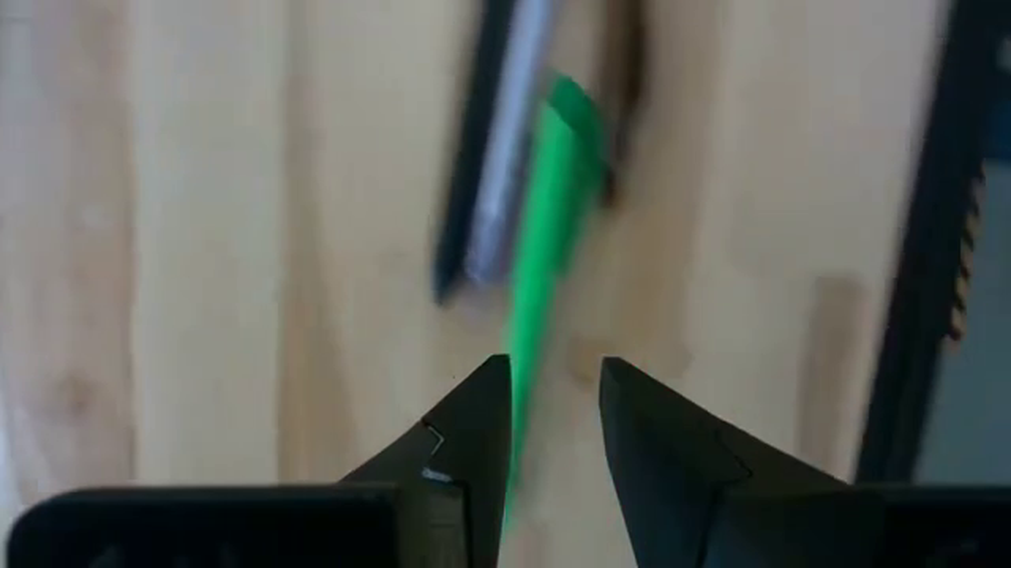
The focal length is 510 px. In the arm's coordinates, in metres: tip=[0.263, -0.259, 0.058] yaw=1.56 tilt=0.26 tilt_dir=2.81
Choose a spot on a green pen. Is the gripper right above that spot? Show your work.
Green pen: at (550, 253)
Going straight down, the gripper lands at: (531, 337)
Offset right in the picture ≈ 0.005 m
Offset up in the picture ≈ 0.025 m
Picture right, in the arm's axes = (cos(yaw), sin(yaw)) = (cos(1.56), sin(1.56)) = (0.011, 1.000)
Picture up, in the arm's axes = (-sin(yaw), cos(yaw)) = (-1.000, 0.011)
Move = offset right × picture right + offset up × picture up = 0.005 × (0.011, 1.000) + 0.025 × (-1.000, 0.011) = (-0.025, 0.005) m
Goal = tip + move = (0.263, -0.259) + (-0.025, 0.005) = (0.238, -0.254) m
Distance to move = √((-0.025)² + 0.005²) = 0.025 m
Lined up (within 0.02 m)? 0.025 ≥ 0.02, so no
